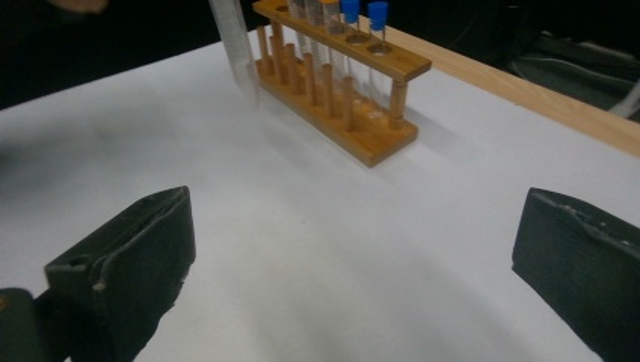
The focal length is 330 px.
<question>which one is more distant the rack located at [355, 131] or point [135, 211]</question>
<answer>the rack located at [355, 131]</answer>
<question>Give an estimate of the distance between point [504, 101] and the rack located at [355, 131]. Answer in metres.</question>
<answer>0.192 metres</answer>
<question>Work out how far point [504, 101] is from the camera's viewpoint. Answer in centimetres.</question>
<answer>37.9 centimetres</answer>
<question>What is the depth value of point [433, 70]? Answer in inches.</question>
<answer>17.1 inches</answer>
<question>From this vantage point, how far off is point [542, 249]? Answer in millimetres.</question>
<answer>77 millimetres</answer>
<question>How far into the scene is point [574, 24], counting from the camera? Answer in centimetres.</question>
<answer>173.4 centimetres</answer>
